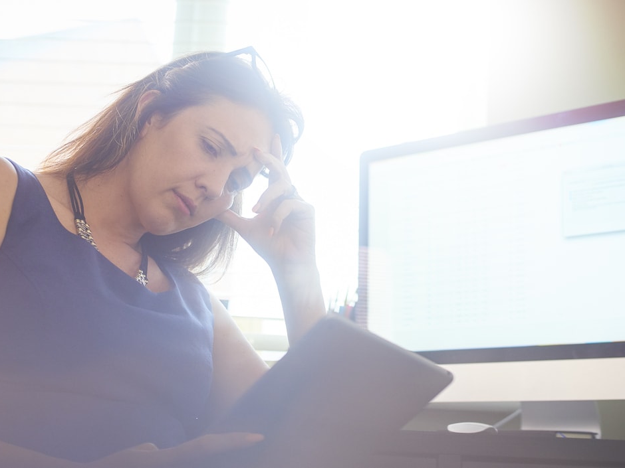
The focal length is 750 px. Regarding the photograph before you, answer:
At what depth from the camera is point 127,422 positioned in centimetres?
101

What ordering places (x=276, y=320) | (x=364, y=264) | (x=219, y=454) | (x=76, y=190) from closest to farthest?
(x=219, y=454)
(x=76, y=190)
(x=364, y=264)
(x=276, y=320)

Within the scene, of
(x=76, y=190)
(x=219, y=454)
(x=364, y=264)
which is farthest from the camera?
(x=364, y=264)

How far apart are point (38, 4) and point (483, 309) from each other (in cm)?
168

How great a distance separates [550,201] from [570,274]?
0.42ft

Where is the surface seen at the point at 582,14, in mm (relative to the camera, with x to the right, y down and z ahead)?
(629, -514, 1758)

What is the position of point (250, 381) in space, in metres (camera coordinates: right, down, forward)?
(-0.11, 0.26, 1.29)

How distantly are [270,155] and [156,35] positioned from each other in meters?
1.08

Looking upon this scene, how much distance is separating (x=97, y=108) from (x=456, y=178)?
1209 millimetres

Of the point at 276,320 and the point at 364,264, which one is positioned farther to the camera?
the point at 276,320

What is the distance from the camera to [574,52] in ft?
5.72

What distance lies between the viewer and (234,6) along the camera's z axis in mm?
2166

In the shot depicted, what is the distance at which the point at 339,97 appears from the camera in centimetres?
205

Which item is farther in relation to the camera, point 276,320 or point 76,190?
point 276,320

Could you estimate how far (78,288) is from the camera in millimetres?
1036

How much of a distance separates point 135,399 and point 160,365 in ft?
0.22

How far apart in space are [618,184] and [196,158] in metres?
0.66

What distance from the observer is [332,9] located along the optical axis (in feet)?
7.03

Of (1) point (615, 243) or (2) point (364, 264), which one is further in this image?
(2) point (364, 264)

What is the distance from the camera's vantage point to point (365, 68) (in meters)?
2.07

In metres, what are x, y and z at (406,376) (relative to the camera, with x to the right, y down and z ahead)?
(0.09, 0.14, 0.74)

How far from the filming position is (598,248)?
1189 millimetres

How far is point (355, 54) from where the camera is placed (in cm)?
208
